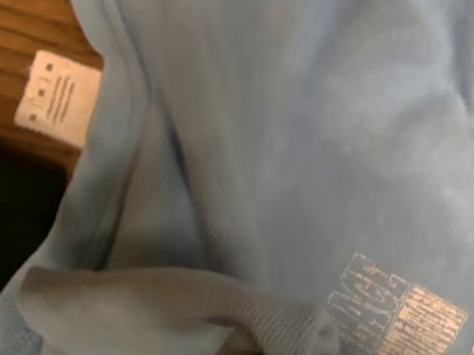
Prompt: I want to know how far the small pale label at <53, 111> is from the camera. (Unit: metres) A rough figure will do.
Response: about 0.18 m

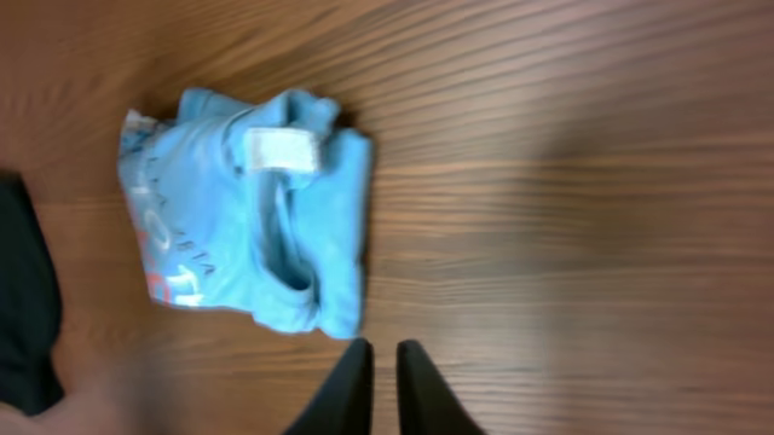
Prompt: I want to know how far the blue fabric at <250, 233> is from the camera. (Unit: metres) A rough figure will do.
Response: about 0.30 m

